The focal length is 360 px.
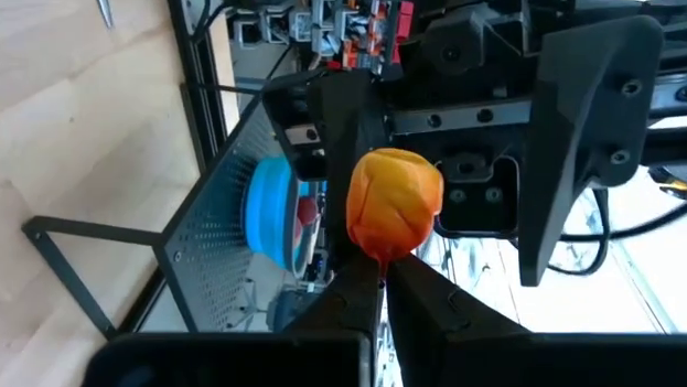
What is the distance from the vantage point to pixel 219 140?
0.660m

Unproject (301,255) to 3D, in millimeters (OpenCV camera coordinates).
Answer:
(-69, 101, 580)

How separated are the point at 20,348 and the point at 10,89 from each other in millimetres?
233

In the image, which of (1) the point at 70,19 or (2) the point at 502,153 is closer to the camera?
(2) the point at 502,153

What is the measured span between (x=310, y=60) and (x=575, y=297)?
2.973 meters

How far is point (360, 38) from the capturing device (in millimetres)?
2092

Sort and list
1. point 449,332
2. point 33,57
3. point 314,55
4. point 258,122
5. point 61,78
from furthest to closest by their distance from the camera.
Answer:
point 314,55
point 258,122
point 61,78
point 33,57
point 449,332

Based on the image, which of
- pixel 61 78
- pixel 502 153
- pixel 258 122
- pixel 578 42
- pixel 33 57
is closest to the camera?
pixel 578 42

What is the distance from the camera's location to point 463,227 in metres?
0.195

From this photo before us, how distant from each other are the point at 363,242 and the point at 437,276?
0.023 m

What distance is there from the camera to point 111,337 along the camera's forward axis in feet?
1.459

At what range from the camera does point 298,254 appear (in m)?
0.580

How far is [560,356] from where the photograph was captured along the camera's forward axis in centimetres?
3.4

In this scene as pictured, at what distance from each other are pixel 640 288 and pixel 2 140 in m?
3.596

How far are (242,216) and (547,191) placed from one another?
0.431 metres

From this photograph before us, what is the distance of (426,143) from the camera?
0.167 m

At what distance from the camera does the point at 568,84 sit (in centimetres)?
10.0

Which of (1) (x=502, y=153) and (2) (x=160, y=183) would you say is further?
(2) (x=160, y=183)

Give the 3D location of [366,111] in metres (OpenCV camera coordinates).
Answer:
(0.009, -0.031, 0.134)

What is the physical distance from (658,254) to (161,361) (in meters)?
3.618

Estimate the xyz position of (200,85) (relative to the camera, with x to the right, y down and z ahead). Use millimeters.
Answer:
(-227, -171, 562)

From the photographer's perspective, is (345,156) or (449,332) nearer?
(449,332)

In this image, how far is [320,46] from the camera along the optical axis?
202.6 cm
